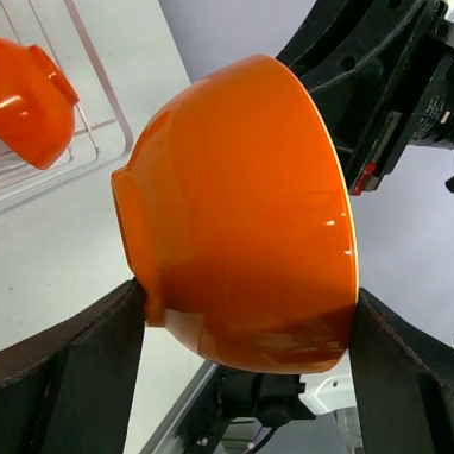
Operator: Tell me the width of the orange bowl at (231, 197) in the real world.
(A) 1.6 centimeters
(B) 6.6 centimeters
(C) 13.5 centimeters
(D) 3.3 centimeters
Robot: B
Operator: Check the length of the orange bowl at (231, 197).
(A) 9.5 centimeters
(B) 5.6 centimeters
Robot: A
